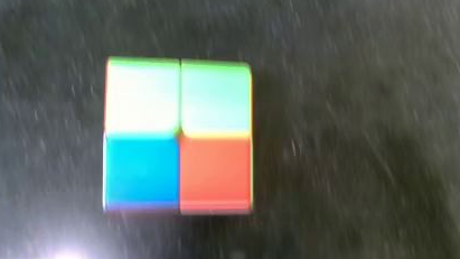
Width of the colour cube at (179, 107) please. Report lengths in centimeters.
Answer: Probably around 5 centimeters.
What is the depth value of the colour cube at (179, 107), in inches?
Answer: Approximately 5 inches.
